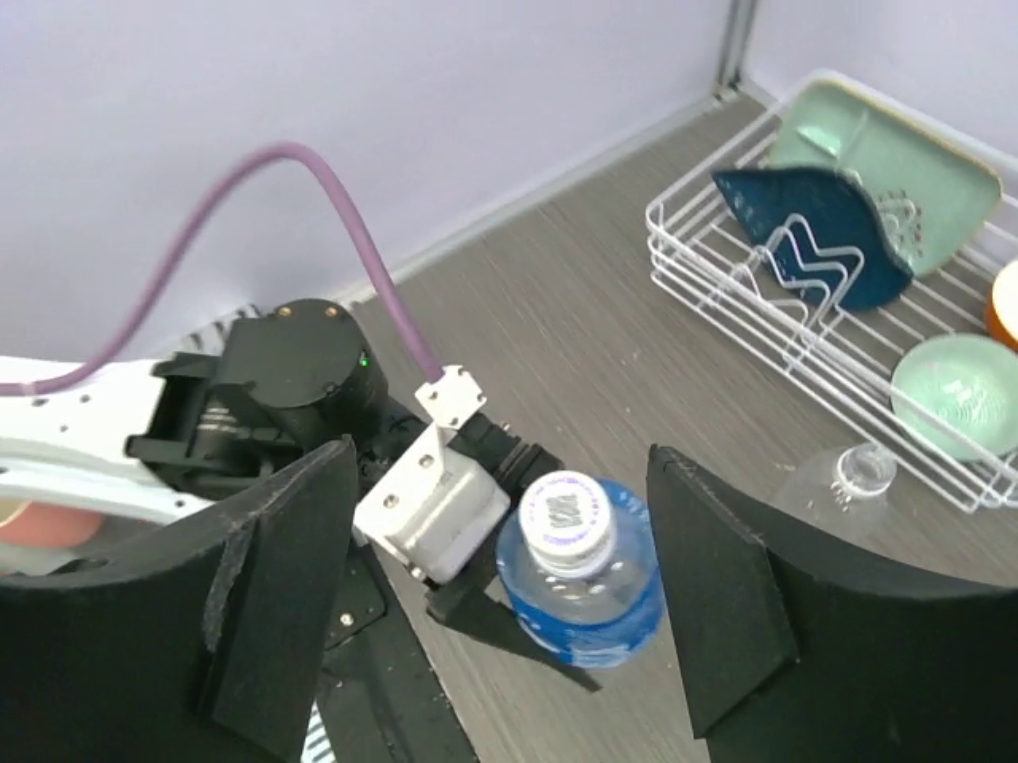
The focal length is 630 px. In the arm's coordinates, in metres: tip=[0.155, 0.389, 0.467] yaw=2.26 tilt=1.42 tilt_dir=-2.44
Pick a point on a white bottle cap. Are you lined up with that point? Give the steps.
White bottle cap: at (567, 515)
Spot straight below the gripper: (525, 534)
Error right in the image ≈ 0.013 m
Error up in the image ≈ 0.005 m
Image right, in the arm's axes = (cos(yaw), sin(yaw)) = (cos(2.26), sin(2.26)) = (-0.636, 0.772)
Image up, in the arm's axes = (-sin(yaw), cos(yaw)) = (-0.772, -0.636)
Move = error right × image right + error up × image up = 0.013 × (-0.636, 0.772) + 0.005 × (-0.772, -0.636) = (-0.012, 0.007) m
Goal = tip + move = (0.155, 0.389) + (-0.012, 0.007) = (0.143, 0.396) m
Length of the move = √((-0.012)² + 0.007²) = 0.014 m
Lined up (within 0.02 m)? 0.014 < 0.02, so yes
